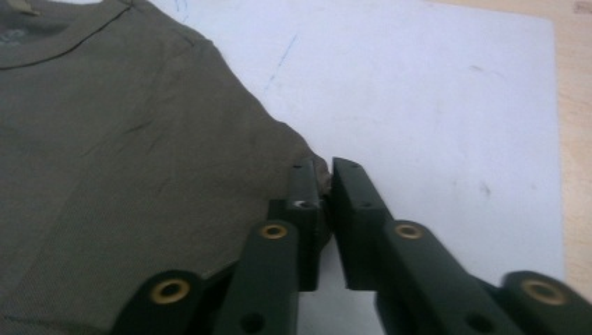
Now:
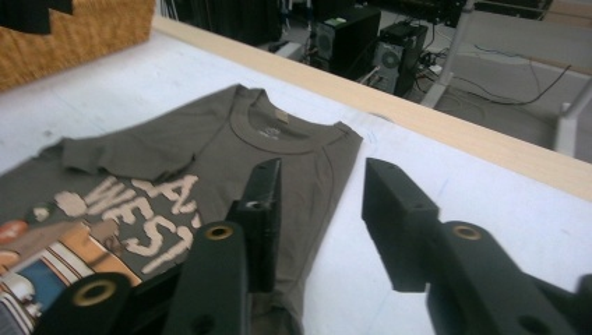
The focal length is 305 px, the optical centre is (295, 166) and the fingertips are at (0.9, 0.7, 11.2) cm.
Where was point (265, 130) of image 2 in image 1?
[2, 36]
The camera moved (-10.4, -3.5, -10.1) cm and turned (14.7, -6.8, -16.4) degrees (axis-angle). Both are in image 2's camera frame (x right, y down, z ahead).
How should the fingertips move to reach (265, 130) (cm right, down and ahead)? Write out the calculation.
Match in image 1: (2, 36)
Lens distortion: small
With the camera's turn undone = (2, 36) rotated by (-14.7, 6.8, 16.4) degrees = (115, 69)
Parallax in x = 115 - 265 = -150 px
Pixels from centre = 115 - 295 = -180 px
Depth = (focal length × move right - pixels from centre × move ahead) / parallax = (305 × (-10.4) - (-180) × (-10.1)) / (-150) = (-3172 - 1818) / (-150) = -4990 / (-150) = 33.3 cm
Right of the camera = (x - centre x) × depth / focal length = (265 - 295) × 33.3 / 305 = -3.3 cm
Down from the camera = (y - centre y) × depth / focal length = (130 - 166) × 33.3 / 305 = -3.9 cm
From the fingertips = (right, down, depth) - fingertips = (-3.3, -3.9, 33.3) - (0.9, 0.7, 11.2) = (-4.2, -4.6, 22.1) cm
Would closing now pinch that exact spot? no
